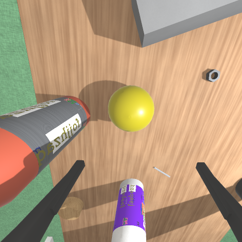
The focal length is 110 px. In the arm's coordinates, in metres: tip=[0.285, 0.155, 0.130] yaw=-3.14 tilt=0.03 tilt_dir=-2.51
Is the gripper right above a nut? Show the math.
Nut: at (215, 76)
Where the gripper would land: (139, 130)
Gap right in the picture: about 0.120 m
Gap up in the picture: about 0.072 m
Picture right, in the arm's axes = (cos(yaw), sin(yaw)) = (cos(-3.14), sin(-3.14)) = (-1.000, -0.002)
Picture up, in the arm's axes = (-sin(yaw), cos(yaw)) = (0.002, -1.000)
Move = gap right * picture right + gap up * picture up = 0.120 * (-1.000, -0.002) + 0.072 * (0.002, -1.000) = (-0.120, -0.072) m
Goal = tip + move = (0.285, 0.155) + (-0.120, -0.072) = (0.165, 0.083) m
Length of the move = sqrt((-0.120)^2 + (-0.072)^2) = 0.140 m
Lined up (within 0.02 m)? 0.140 >= 0.02, so no
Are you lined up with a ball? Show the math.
Ball: at (131, 108)
Where the gripper would land: (139, 130)
Gap right in the picture: about -0.010 m
Gap up in the picture: about 0.038 m
Picture right, in the arm's axes = (cos(yaw), sin(yaw)) = (cos(-3.14), sin(-3.14)) = (-1.000, -0.002)
Picture up, in the arm's axes = (-sin(yaw), cos(yaw)) = (0.002, -1.000)
Move = gap right * picture right + gap up * picture up = -0.010 * (-1.000, -0.002) + 0.038 * (0.002, -1.000) = (0.010, -0.038) m
Goal = tip + move = (0.285, 0.155) + (0.010, -0.038) = (0.295, 0.117) m
Length of the move = sqrt(0.010^2 + (-0.038)^2) = 0.039 m
Lined up (within 0.02 m)? 0.039 >= 0.02, so no
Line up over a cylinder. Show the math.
Cylinder: at (71, 208)
Where the gripper would land: (139, 130)
Gap right in the picture: about -0.158 m
Gap up in the picture: about -0.218 m
Picture right, in the arm's axes = (cos(yaw), sin(yaw)) = (cos(-3.14), sin(-3.14)) = (-1.000, -0.002)
Picture up, in the arm's axes = (-sin(yaw), cos(yaw)) = (0.002, -1.000)
Move = gap right * picture right + gap up * picture up = -0.158 * (-1.000, -0.002) + (-0.218) * (0.002, -1.000) = (0.158, 0.218) m
Goal = tip + move = (0.285, 0.155) + (0.158, 0.218) = (0.443, 0.373) m
Length of the move = sqrt(0.158^2 + 0.218^2) = 0.269 m
Already lined up (within 0.02 m)? 0.269 >= 0.02, so no
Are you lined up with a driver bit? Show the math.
Driver bit: at (162, 172)
Where the gripper would land: (139, 130)
Gap right in the picture: about 0.053 m
Gap up in the picture: about -0.128 m
Picture right, in the arm's axes = (cos(yaw), sin(yaw)) = (cos(-3.14), sin(-3.14)) = (-1.000, -0.002)
Picture up, in the arm's axes = (-sin(yaw), cos(yaw)) = (0.002, -1.000)
Move = gap right * picture right + gap up * picture up = 0.053 * (-1.000, -0.002) + (-0.128) * (0.002, -1.000) = (-0.053, 0.128) m
Goal = tip + move = (0.285, 0.155) + (-0.053, 0.128) = (0.232, 0.283) m
Length of the move = sqrt((-0.053)^2 + 0.128^2) = 0.139 m
Lined up (within 0.02 m)? 0.139 >= 0.02, so no
